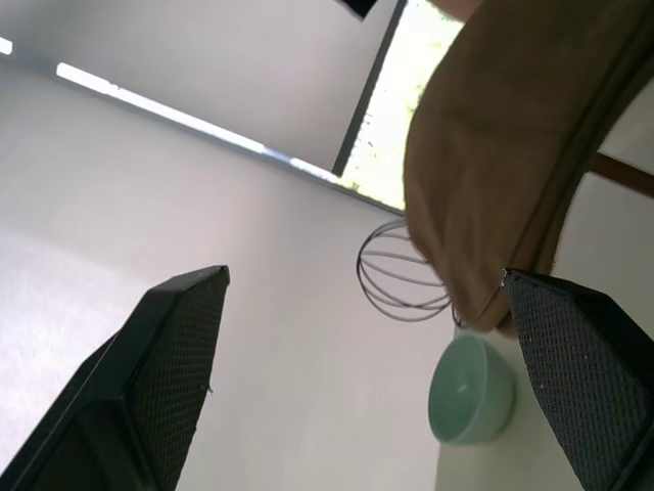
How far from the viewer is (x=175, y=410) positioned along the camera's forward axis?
72mm

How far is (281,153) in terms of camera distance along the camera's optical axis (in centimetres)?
92.1

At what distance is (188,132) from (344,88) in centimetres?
36.1

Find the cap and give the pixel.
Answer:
(511, 153)

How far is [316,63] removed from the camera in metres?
0.88

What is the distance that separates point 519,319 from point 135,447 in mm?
86

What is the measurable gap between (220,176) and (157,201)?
0.447 feet

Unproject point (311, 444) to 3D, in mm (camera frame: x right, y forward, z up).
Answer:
(-26, 634, -312)

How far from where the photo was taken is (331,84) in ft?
2.92

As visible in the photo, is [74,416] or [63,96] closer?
[74,416]

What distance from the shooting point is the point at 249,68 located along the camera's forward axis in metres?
0.88

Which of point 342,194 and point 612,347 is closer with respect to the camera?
point 612,347

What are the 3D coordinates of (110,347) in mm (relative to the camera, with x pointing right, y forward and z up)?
(-35, 65, -16)

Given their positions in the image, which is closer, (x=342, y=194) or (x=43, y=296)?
(x=43, y=296)

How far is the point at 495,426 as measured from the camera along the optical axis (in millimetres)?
421

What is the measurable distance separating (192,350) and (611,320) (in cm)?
7.9

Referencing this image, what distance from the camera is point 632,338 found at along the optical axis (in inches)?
2.67

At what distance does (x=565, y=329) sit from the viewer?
0.260ft
